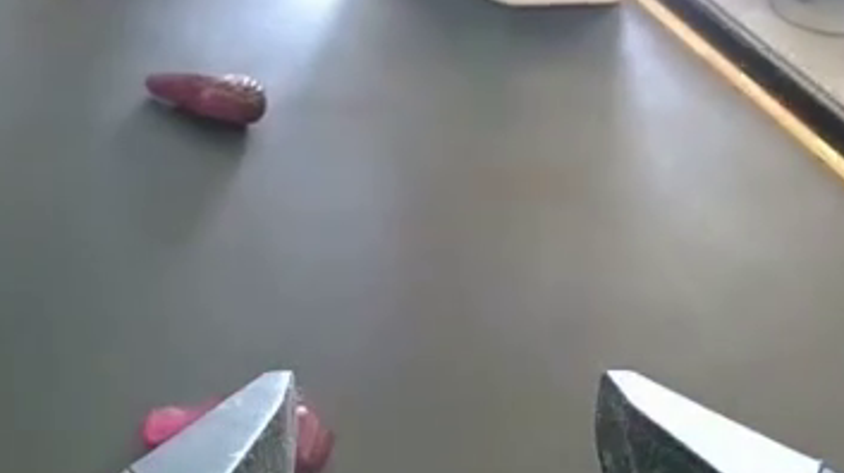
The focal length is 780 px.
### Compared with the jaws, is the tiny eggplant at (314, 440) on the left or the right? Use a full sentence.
Horizontally, the tiny eggplant at (314, 440) is offset from the gripper to the left.

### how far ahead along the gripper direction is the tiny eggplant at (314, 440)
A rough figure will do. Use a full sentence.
The approach-axis offset between the TCP and the tiny eggplant at (314, 440) is 5 in.

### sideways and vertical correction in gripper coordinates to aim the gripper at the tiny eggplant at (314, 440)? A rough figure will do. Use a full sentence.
To line the gripper up with the tiny eggplant at (314, 440) in its own frame, it should move 1 in to the left and 3 in down.

